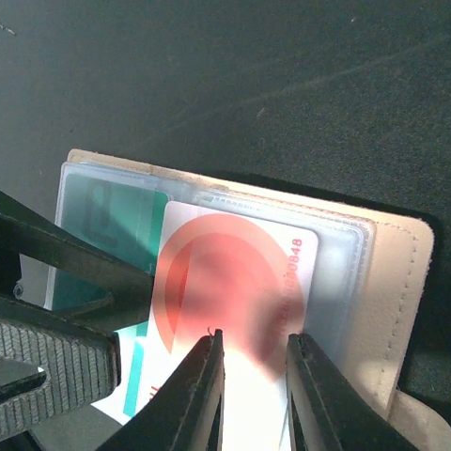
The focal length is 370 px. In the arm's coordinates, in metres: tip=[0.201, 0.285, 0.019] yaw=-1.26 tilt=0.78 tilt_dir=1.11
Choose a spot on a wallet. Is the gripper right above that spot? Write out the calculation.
Wallet: pixel (399, 282)
Where the gripper would land: (266, 350)
Offset right in the image ~ 0.035 m
Offset up in the image ~ 0.020 m
Image right, in the arm's axes = (cos(yaw), sin(yaw)) = (cos(-1.26), sin(-1.26)) = (0.306, -0.952)
Image up, in the arm's axes = (-sin(yaw), cos(yaw)) = (0.952, 0.306)
Move = offset right * image right + offset up * image up = 0.035 * (0.306, -0.952) + 0.020 * (0.952, 0.306) = (0.030, -0.027) m
Goal = tip + move = (0.201, 0.285) + (0.030, -0.027) = (0.231, 0.258) m
Distance to move = sqrt(0.030**2 + (-0.027)**2) = 0.040 m
Lined up (within 0.02 m)? 0.040 >= 0.02, so no
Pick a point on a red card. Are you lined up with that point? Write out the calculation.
Red card: pixel (230, 282)
Where the gripper would land: (266, 350)
Offset right in the image ~ -0.011 m
Offset up in the image ~ 0.018 m
Image right, in the arm's axes = (cos(yaw), sin(yaw)) = (cos(-1.26), sin(-1.26)) = (0.306, -0.952)
Image up, in the arm's axes = (-sin(yaw), cos(yaw)) = (0.952, 0.306)
Move = offset right * image right + offset up * image up = -0.011 * (0.306, -0.952) + 0.018 * (0.952, 0.306) = (0.014, 0.016) m
Goal = tip + move = (0.201, 0.285) + (0.014, 0.016) = (0.215, 0.301) m
Distance to move = sqrt(0.014**2 + 0.016**2) = 0.021 m
Lined up (within 0.02 m)? 0.021 >= 0.02, so no
